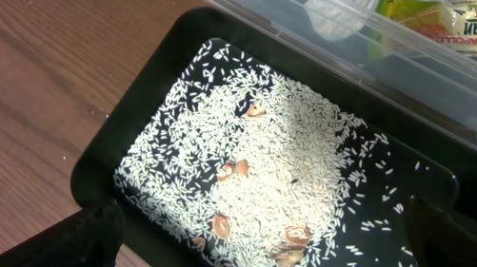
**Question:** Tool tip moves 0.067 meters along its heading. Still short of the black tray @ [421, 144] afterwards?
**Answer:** yes

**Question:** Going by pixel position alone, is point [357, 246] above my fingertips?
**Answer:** no

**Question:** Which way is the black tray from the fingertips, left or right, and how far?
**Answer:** right: 0.126 meters

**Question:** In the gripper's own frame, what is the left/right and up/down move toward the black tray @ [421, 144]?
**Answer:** right: 0.126 meters; down: 0.063 meters

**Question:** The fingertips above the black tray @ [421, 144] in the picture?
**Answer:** no

